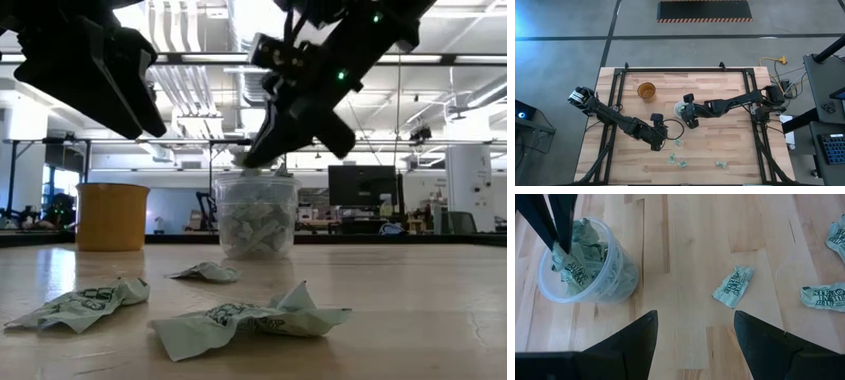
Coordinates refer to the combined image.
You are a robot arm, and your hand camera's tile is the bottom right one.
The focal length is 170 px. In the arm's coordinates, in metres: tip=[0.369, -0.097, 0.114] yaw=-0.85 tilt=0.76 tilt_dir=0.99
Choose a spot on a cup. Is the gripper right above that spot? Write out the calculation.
Cup: pixel (587, 266)
Going straight down, the gripper lands at: (711, 334)
Error right in the picture ≈ -0.131 m
Error up in the picture ≈ 0.074 m
Picture right, in the arm's axes = (cos(yaw), sin(yaw)) = (cos(-0.85), sin(-0.85)) = (0.660, -0.751)
Picture up, in the arm's axes = (-sin(yaw), cos(yaw)) = (0.751, 0.660)
Move = error right × picture right + error up × picture up = -0.131 × (0.660, -0.751) + 0.074 × (0.751, 0.660) = (-0.031, 0.147) m
Goal = tip + move = (0.369, -0.097) + (-0.031, 0.147) = (0.338, 0.050) m
Length of the move = √((-0.031)² + 0.147²) = 0.150 m
Lined up (within 0.02 m)? 0.150 ≥ 0.02, so no
